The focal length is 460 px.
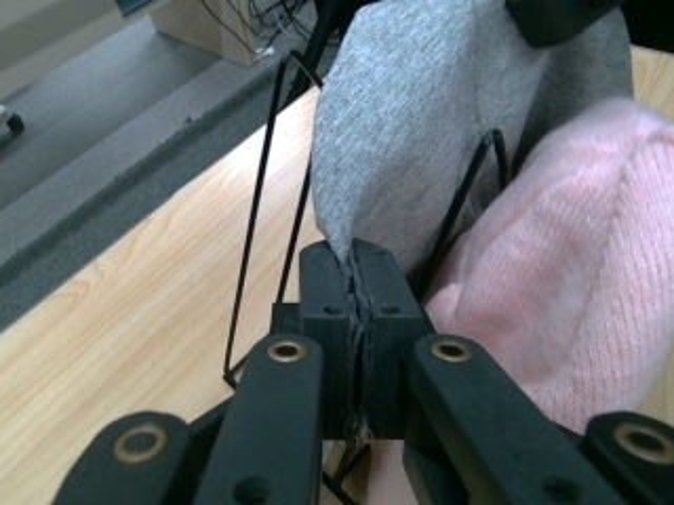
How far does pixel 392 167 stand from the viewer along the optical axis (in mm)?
113

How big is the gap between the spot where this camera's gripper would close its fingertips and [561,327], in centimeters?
5.6

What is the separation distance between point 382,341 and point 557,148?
9.2cm

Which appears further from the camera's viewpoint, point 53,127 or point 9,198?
point 53,127

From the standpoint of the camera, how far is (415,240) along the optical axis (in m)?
0.152

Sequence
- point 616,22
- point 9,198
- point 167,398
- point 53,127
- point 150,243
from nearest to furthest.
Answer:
point 616,22
point 167,398
point 150,243
point 9,198
point 53,127

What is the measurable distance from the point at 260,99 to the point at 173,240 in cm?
119.6

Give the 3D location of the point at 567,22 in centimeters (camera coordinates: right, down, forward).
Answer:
(7.2, -7.2, 14.9)

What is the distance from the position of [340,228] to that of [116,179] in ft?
4.433

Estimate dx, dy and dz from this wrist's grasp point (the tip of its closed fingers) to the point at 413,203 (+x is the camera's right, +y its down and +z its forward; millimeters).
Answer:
(23, -22, 23)

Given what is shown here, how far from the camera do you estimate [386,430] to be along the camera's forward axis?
3.13 inches

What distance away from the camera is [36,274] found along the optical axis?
1.093 meters

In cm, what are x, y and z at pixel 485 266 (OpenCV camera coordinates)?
(4.3, 0.4, 14.0)

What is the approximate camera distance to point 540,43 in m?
0.155

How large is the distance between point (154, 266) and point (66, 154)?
127.7 centimetres

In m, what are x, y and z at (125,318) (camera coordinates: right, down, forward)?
(-0.155, 0.049, 0.321)

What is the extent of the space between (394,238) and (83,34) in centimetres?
128.9

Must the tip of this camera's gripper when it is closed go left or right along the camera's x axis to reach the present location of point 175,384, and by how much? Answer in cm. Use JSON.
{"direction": "left", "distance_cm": 10.4}

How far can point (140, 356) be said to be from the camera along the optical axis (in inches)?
11.91

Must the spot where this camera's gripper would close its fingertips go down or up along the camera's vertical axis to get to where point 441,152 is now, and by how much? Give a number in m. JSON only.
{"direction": "up", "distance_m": 0.037}

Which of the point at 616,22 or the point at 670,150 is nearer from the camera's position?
the point at 670,150

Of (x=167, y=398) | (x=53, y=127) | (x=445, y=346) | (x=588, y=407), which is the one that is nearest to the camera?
(x=445, y=346)

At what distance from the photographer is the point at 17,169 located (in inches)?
52.76

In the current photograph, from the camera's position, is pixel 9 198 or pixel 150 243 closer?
pixel 150 243

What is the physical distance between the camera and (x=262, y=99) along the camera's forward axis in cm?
145.0

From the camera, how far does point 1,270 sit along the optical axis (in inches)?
43.74

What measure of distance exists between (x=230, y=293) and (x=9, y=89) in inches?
42.39
